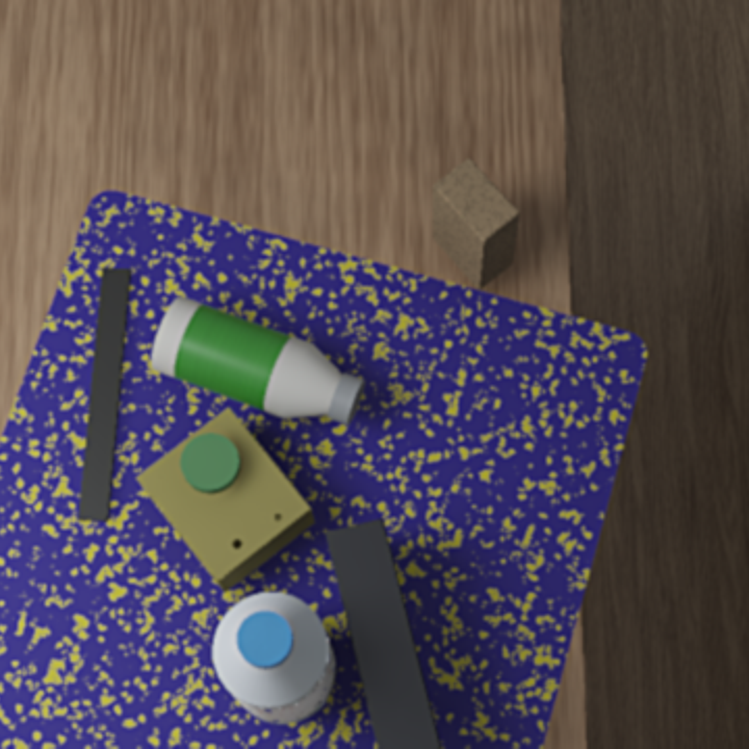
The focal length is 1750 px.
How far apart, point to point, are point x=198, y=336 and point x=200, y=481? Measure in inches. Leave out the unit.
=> 3.7
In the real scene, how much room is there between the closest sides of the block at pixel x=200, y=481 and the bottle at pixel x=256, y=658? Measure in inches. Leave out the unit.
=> 1.1
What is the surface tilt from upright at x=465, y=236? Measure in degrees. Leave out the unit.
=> 1
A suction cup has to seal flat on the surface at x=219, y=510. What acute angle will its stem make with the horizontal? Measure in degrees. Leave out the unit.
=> 90
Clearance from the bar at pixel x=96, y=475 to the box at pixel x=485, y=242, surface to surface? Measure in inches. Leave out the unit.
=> 7.8
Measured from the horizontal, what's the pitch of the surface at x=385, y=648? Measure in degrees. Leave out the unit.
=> 0
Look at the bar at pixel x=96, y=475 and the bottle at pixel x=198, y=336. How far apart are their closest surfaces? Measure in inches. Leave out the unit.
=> 1.0
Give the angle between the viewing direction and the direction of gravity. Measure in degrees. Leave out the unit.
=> 17
